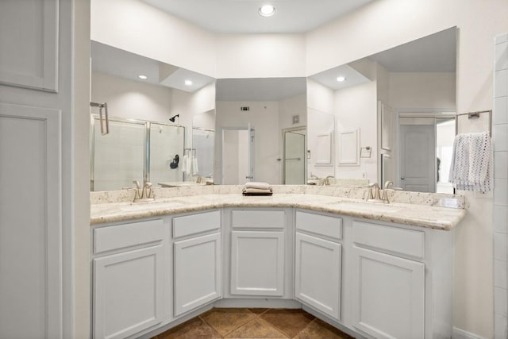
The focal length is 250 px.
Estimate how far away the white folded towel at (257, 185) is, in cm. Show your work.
Edge pixels: (244, 184), (270, 186)
Real size: about 26.1 cm
Size in the image = sqrt((270 - 244)^2 + (186 - 184)^2) = 26 px
Distance = focal length * real size / size in the image = 250 * 26.1 / 26 = 251.0 cm
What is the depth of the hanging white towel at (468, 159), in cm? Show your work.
Edge pixels: (470, 133), (470, 190)
Real size: about 34.9 cm
Size in the image = 190 - 133 = 57 px
Distance = focal length * real size / size in the image = 250 * 34.9 / 57 = 153.1 cm
